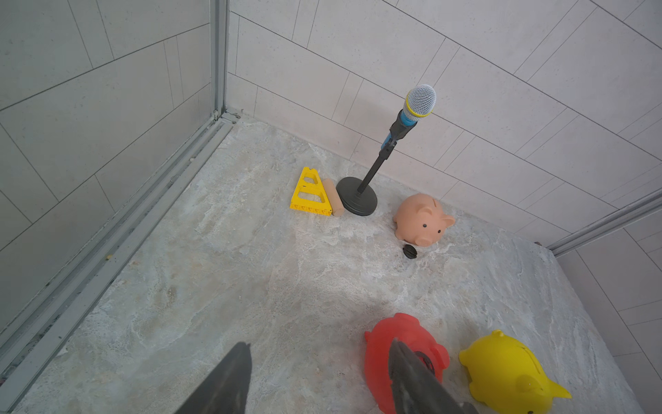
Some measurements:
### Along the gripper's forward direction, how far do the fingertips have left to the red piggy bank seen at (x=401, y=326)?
0.168 metres more.

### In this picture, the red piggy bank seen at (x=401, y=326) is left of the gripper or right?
That's right.

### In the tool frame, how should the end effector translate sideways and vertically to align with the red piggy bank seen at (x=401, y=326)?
Shift 0.116 metres to the right and 0.194 metres down.

